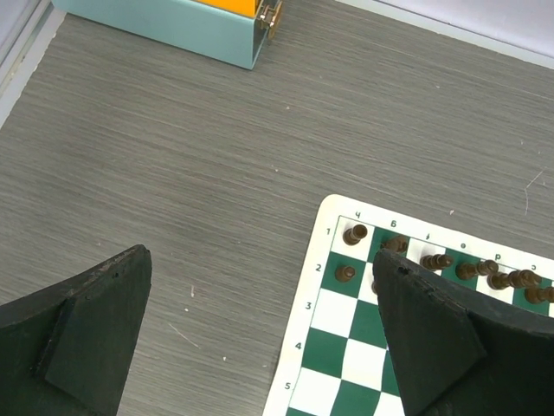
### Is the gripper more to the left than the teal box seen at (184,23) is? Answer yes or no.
No

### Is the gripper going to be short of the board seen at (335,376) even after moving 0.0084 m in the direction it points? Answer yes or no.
Yes

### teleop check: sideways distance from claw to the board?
0.064 m right

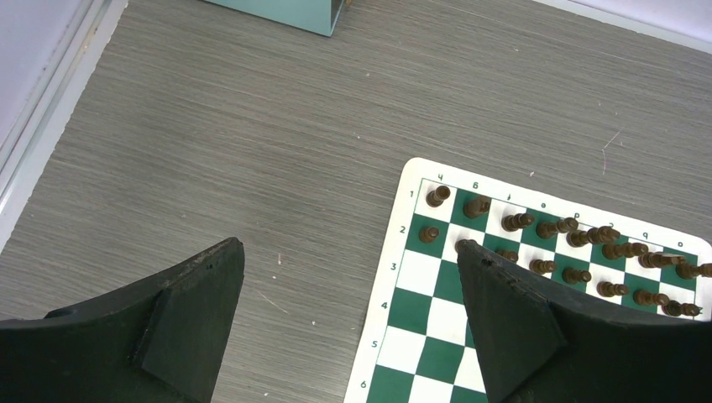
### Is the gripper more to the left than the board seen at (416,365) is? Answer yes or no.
Yes

